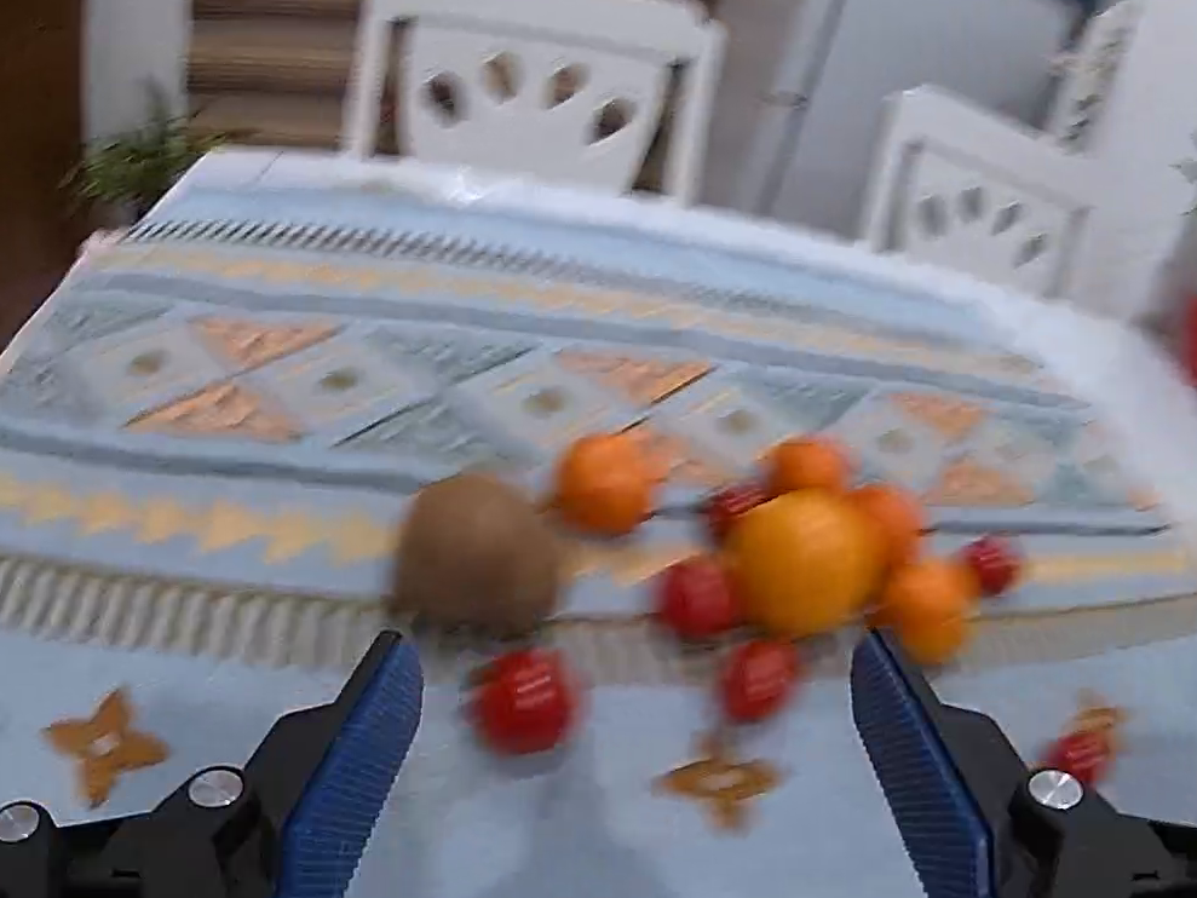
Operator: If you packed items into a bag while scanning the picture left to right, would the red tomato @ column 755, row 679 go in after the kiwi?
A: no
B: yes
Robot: B: yes
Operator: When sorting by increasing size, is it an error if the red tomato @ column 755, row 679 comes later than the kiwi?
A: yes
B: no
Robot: A: yes
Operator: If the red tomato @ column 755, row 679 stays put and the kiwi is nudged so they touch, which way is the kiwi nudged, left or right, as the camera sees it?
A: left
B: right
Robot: B: right
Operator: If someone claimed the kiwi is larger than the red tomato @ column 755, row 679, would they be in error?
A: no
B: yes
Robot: A: no
